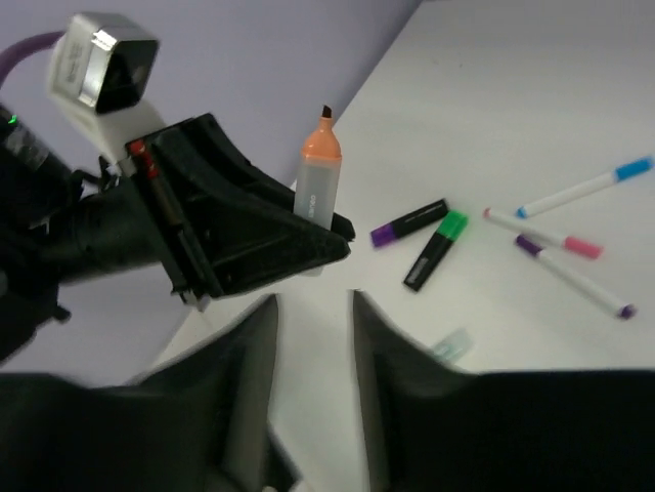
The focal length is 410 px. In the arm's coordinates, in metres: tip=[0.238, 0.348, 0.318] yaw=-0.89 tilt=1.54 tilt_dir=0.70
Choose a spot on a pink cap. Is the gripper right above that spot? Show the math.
Pink cap: at (574, 245)
Going straight down, the gripper lands at: (525, 442)
Gap right in the picture ≈ 0.094 m
Gap up in the picture ≈ 0.156 m
Picture right, in the arm's axes = (cos(yaw), sin(yaw)) = (cos(-0.89), sin(-0.89)) = (0.629, -0.777)
Picture up, in the arm's axes = (-sin(yaw), cos(yaw)) = (0.777, 0.629)
Move = gap right × picture right + gap up × picture up = 0.094 × (0.629, -0.777) + 0.156 × (0.777, 0.629) = (0.180, 0.025) m
Target = tip + move = (0.238, 0.348) + (0.180, 0.025) = (0.418, 0.373) m
Length of the move = √(0.180² + 0.025²) = 0.182 m
Lined up (within 0.02 m)? 0.182 ≥ 0.02, so no
